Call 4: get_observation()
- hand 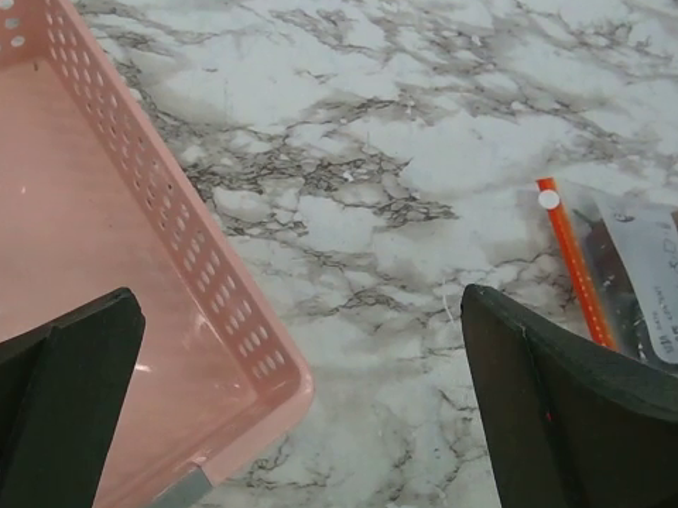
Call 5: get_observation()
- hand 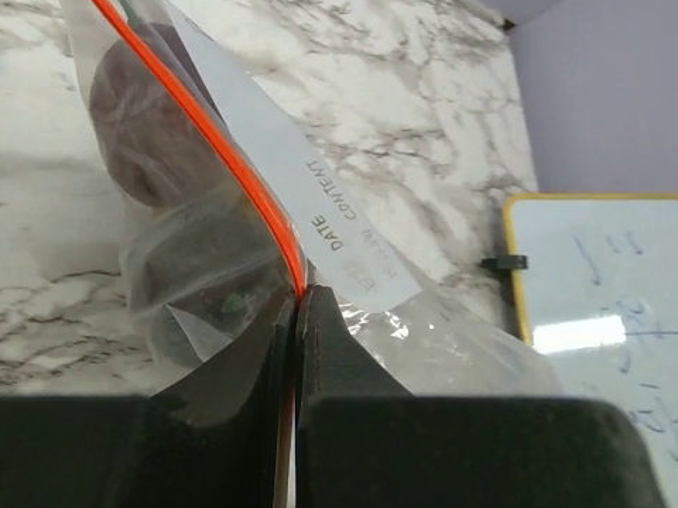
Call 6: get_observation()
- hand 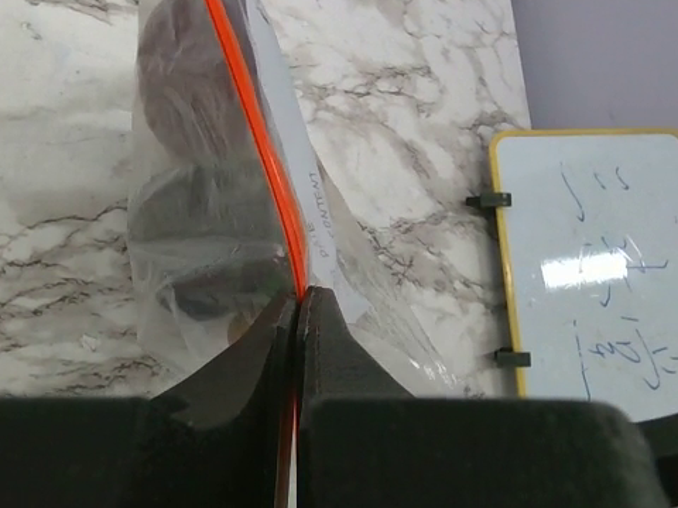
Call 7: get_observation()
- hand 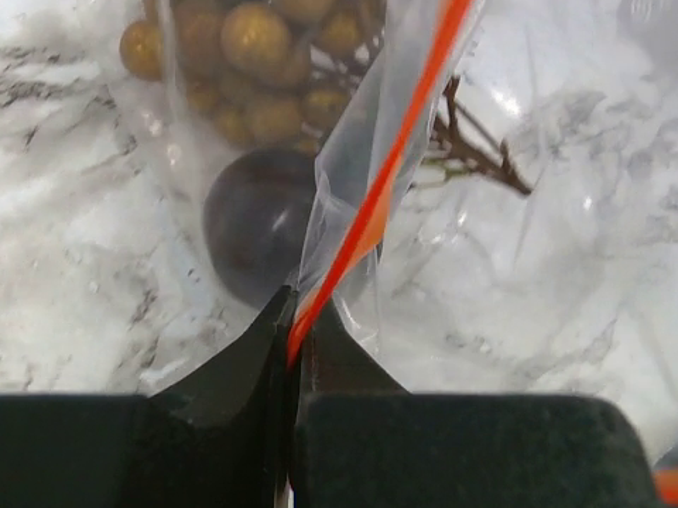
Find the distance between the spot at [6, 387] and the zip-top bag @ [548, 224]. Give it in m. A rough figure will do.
0.28
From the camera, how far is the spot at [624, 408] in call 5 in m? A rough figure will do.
0.51
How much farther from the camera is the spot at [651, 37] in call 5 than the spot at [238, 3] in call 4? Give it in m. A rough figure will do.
0.20
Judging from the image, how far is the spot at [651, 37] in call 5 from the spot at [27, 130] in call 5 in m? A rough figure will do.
0.65
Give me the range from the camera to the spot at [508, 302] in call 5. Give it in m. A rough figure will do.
0.56
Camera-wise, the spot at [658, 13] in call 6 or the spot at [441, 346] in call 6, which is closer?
spot at [441, 346] in call 6
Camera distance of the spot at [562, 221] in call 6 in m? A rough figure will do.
0.53
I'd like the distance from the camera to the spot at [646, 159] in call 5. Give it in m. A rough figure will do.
0.62
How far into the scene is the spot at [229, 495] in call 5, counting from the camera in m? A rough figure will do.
0.05
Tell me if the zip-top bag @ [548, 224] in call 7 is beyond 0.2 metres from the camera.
yep
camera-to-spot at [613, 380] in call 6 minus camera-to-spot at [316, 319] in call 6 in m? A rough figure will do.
0.40
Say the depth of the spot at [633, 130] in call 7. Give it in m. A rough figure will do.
0.37
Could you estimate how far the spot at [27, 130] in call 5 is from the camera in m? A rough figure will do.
0.29
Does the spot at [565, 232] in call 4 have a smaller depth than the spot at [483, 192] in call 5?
yep
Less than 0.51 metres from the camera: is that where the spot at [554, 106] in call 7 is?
yep
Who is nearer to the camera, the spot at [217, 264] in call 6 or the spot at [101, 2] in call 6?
spot at [217, 264] in call 6
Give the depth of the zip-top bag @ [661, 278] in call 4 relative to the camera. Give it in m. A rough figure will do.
0.40
